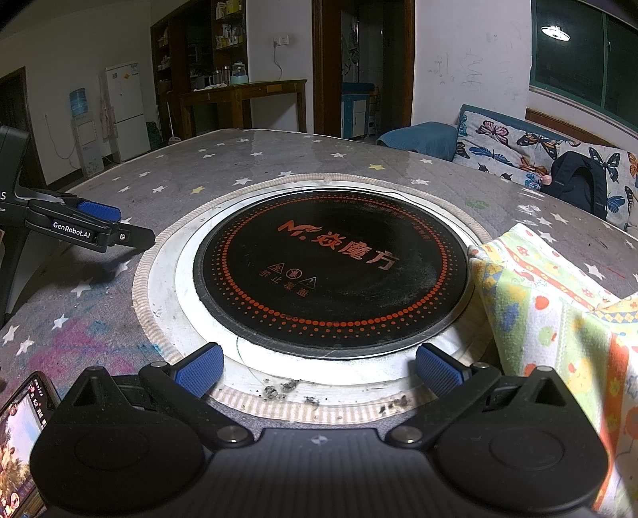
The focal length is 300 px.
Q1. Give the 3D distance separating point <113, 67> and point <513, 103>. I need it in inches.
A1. I'd say 186.7in.

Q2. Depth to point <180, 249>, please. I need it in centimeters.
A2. Estimated at 22.8cm.

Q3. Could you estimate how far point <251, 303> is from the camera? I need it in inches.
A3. Roughly 6.9in from the viewpoint.

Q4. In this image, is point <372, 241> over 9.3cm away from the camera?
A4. Yep

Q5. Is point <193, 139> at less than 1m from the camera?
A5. Yep

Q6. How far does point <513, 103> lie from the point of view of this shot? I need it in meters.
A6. That's 1.358m.

